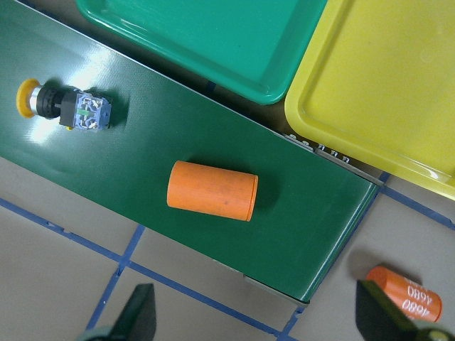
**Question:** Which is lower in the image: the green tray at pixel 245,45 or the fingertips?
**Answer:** the fingertips

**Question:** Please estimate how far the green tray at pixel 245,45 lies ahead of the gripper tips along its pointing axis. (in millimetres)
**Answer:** ~235 mm

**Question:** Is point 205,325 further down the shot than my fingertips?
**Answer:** yes

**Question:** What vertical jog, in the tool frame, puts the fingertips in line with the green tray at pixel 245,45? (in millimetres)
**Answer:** up: 174 mm

